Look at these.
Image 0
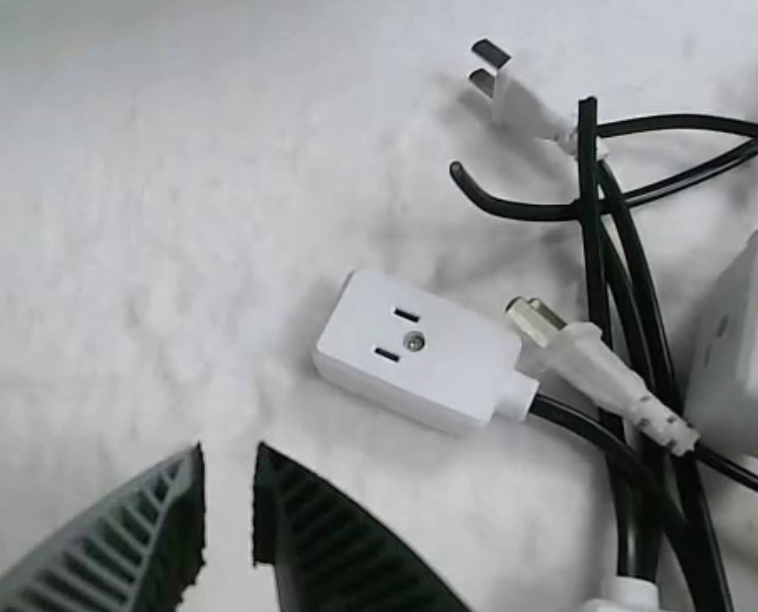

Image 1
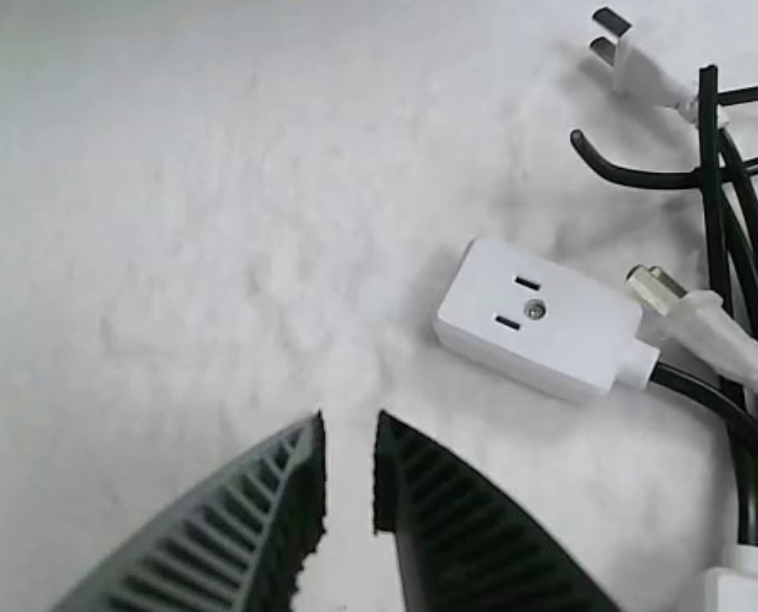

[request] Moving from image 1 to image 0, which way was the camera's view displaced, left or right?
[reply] Right
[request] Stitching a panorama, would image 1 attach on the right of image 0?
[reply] No
